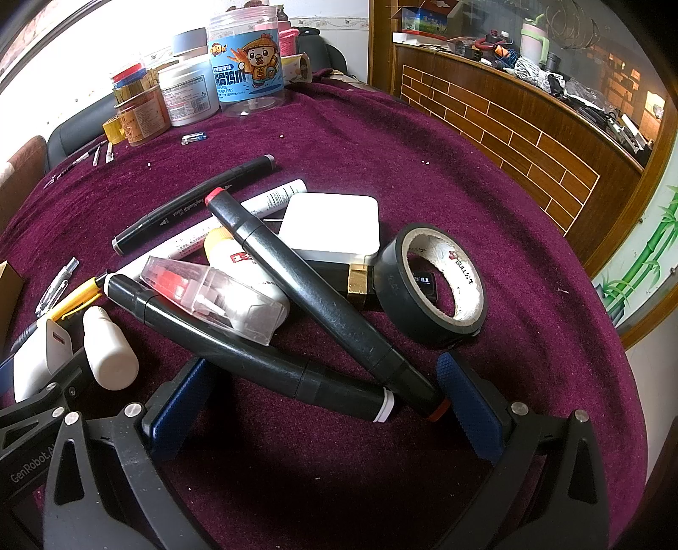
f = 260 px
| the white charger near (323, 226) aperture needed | 4.8 cm |
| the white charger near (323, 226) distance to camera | 12.6 cm |
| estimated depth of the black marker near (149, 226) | 15.3 cm |
